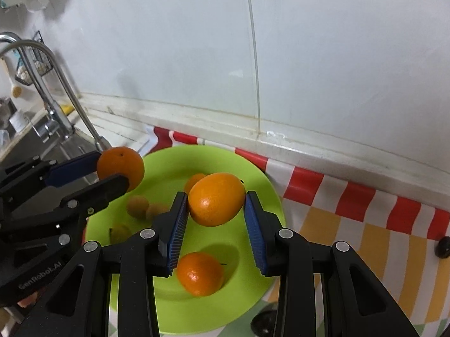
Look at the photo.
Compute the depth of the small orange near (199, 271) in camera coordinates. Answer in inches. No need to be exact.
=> The depth is 5 in.
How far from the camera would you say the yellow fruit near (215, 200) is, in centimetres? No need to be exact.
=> 11 cm, roughly.
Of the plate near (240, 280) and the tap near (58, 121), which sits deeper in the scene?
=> The farther one is the tap.
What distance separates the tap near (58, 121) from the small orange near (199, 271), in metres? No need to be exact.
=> Approximately 0.50 m.
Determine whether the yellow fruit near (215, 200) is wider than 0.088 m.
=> No
